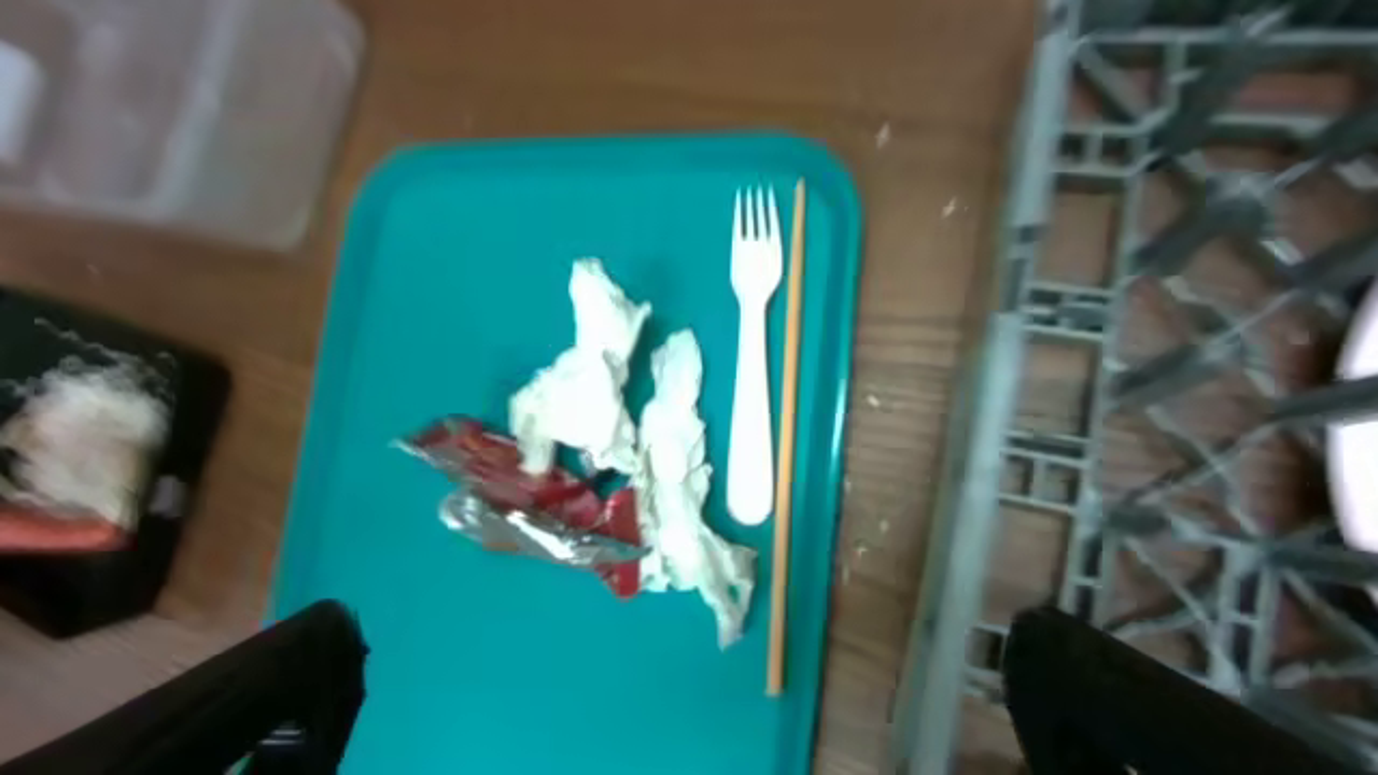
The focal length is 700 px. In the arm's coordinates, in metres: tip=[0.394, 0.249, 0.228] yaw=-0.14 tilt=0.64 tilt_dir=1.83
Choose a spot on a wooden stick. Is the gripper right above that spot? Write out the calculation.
Wooden stick: at (786, 431)
Where the gripper would land: (826, 542)
Offset right in the image ≈ -0.017 m
Offset up in the image ≈ 0.049 m
Image right, in the arm's axes = (cos(yaw), sin(yaw)) = (cos(-0.14), sin(-0.14)) = (0.990, -0.140)
Image up, in the arm's axes = (-sin(yaw), cos(yaw)) = (0.140, 0.990)
Move = offset right × image right + offset up × image up = -0.017 × (0.990, -0.140) + 0.049 × (0.140, 0.990) = (-0.010, 0.051) m
Goal = tip + move = (0.394, 0.249) + (-0.010, 0.051) = (0.384, 0.300) m
Length of the move = √((-0.010)² + 0.051²) = 0.052 m
Lined up (within 0.02 m)? 0.052 ≥ 0.02, so no
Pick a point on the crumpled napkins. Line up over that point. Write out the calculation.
Crumpled napkins: at (578, 401)
Where the gripper would land: (826, 542)
Offset right in the image ≈ -0.107 m
Offset up in the image ≈ 0.062 m
Image right, in the arm's axes = (cos(yaw), sin(yaw)) = (cos(-0.14), sin(-0.14)) = (0.990, -0.140)
Image up, in the arm's axes = (-sin(yaw), cos(yaw)) = (0.140, 0.990)
Move = offset right × image right + offset up × image up = -0.107 × (0.990, -0.140) + 0.062 × (0.140, 0.990) = (-0.097, 0.076) m
Goal = tip + move = (0.394, 0.249) + (-0.097, 0.076) = (0.297, 0.325) m
Length of the move = √((-0.097)² + 0.076²) = 0.123 m
Lined up to begin with (within 0.02 m)? 0.123 ≥ 0.02, so no
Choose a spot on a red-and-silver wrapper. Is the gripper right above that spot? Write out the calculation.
Red-and-silver wrapper: at (517, 506)
Where the gripper would land: (826, 542)
Offset right in the image ≈ -0.127 m
Offset up in the image ≈ 0.014 m
Image right, in the arm's axes = (cos(yaw), sin(yaw)) = (cos(-0.14), sin(-0.14)) = (0.990, -0.140)
Image up, in the arm's axes = (-sin(yaw), cos(yaw)) = (0.140, 0.990)
Move = offset right × image right + offset up × image up = -0.127 × (0.990, -0.140) + 0.014 × (0.140, 0.990) = (-0.124, 0.032) m
Goal = tip + move = (0.394, 0.249) + (-0.124, 0.032) = (0.270, 0.281) m
Length of the move = √((-0.124)² + 0.032²) = 0.128 m
Lined up (within 0.02 m)? 0.128 ≥ 0.02, so no
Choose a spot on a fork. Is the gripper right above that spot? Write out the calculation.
Fork: at (750, 369)
Where the gripper would land: (826, 542)
Offset right in the image ≈ -0.033 m
Offset up in the image ≈ 0.079 m
Image right, in the arm's axes = (cos(yaw), sin(yaw)) = (cos(-0.14), sin(-0.14)) = (0.990, -0.140)
Image up, in the arm's axes = (-sin(yaw), cos(yaw)) = (0.140, 0.990)
Move = offset right × image right + offset up × image up = -0.033 × (0.990, -0.140) + 0.079 × (0.140, 0.990) = (-0.022, 0.083) m
Goal = tip + move = (0.394, 0.249) + (-0.022, 0.083) = (0.372, 0.332) m
Length of the move = √((-0.022)² + 0.083²) = 0.086 m
Lined up (within 0.02 m)? 0.086 ≥ 0.02, so no
